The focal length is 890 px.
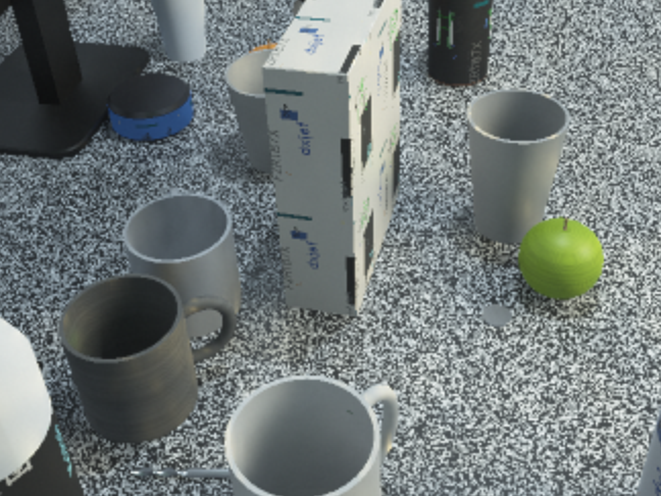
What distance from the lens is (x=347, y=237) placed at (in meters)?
0.640

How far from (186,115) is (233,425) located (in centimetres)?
47.8

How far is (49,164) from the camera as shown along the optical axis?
2.842 ft

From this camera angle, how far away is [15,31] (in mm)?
1088

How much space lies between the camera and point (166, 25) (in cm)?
97.5

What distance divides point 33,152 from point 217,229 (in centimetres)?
27.6

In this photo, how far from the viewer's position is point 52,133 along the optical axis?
35.02 inches

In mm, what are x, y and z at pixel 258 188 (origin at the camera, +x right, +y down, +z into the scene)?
(-68, -55, 822)

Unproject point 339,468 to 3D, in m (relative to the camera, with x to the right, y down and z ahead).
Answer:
(0.005, 0.135, 0.555)

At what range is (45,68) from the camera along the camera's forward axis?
2.959 ft

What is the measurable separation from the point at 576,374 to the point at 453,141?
0.987ft

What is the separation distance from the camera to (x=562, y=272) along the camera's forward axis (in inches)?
26.00

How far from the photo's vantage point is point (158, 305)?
24.83 inches

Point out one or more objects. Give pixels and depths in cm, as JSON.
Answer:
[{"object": "mug", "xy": [180, 237], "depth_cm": 71.8}, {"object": "can", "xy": [460, 21], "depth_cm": 88.7}]
